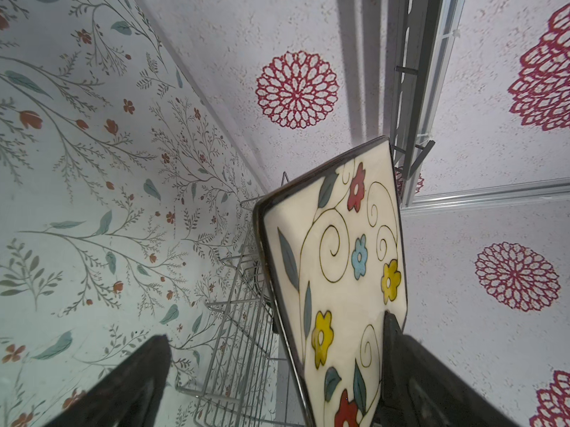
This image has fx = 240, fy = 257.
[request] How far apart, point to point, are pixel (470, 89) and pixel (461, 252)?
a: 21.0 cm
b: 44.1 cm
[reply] b
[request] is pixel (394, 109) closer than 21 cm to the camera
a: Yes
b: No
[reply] b
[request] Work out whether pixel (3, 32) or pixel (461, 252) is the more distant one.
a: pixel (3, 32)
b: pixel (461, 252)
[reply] b
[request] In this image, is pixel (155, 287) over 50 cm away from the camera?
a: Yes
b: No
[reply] b
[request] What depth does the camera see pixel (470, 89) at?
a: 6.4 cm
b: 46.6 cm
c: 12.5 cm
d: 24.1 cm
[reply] b
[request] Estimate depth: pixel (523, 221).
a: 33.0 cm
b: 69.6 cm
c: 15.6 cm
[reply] b
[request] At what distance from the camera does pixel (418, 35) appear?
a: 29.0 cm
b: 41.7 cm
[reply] a
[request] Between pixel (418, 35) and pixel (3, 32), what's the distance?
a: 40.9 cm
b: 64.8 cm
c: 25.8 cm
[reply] a
